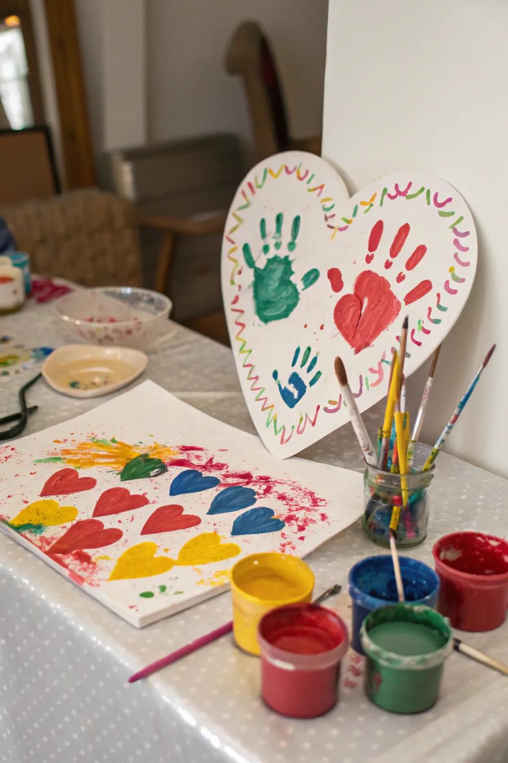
Camera distance of the red paint pot at pixel (301, 658)?
approximately 82 cm
Camera distance of the green paint pot at pixel (404, 656)?
approximately 82 cm
Camera distance of the jar of water with paint at pixel (398, 501)?
approximately 100 cm
